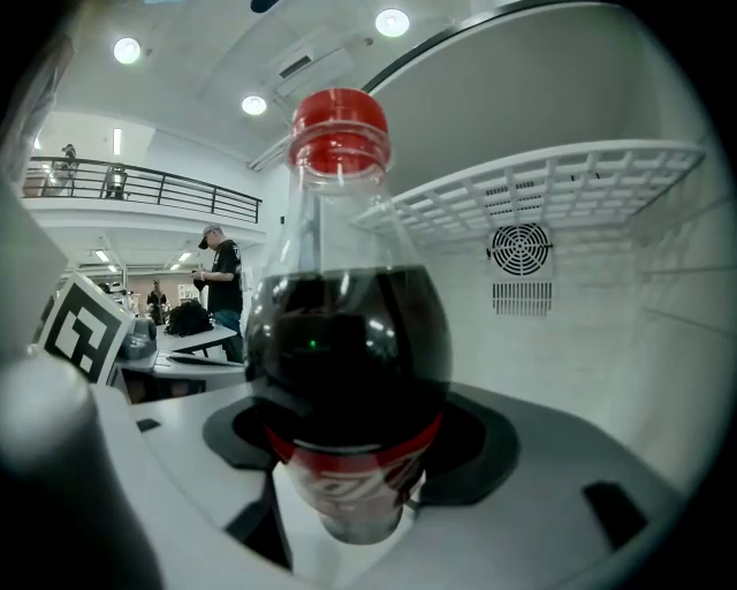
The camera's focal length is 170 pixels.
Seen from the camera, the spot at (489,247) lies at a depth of 22.2 centimeters.
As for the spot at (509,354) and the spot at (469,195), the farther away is the spot at (509,354).
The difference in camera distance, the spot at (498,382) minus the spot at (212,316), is -105.3 centimeters.
